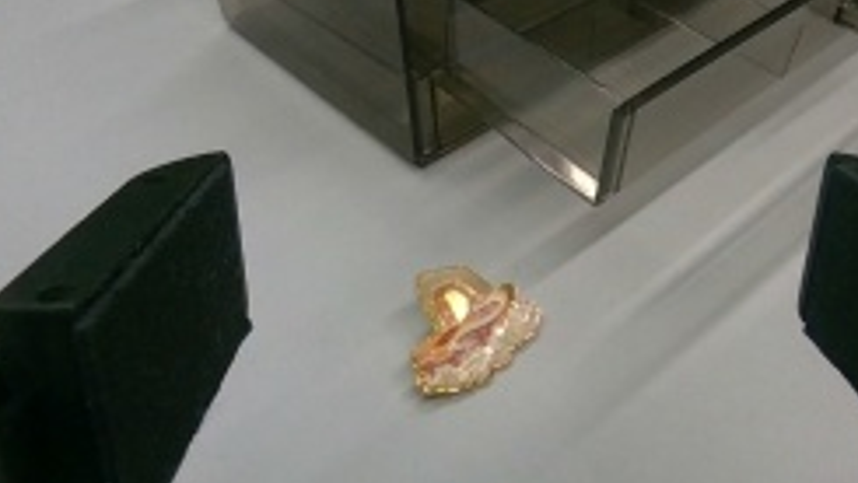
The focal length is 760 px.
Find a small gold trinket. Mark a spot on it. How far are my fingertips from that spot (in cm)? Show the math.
Where the fingertips would meet: at (537, 245), depth: about 11.2 cm
Small gold trinket: at (474, 334), depth: about 19.3 cm
Ahead = object depth - fingertip depth = 19.3 - 11.2 = 8.1 cm
Right of the fingertips: about -0.9 cm
Down from the fingertips: about 2.4 cm
Distance = sqrt(ahead^2 + right^2 + down^2) = sqrt(8.1^2 + (-0.9)^2 + 2.4^2) = 8.5 cm
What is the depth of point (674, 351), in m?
0.196
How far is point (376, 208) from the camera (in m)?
0.238
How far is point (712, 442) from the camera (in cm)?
17.7
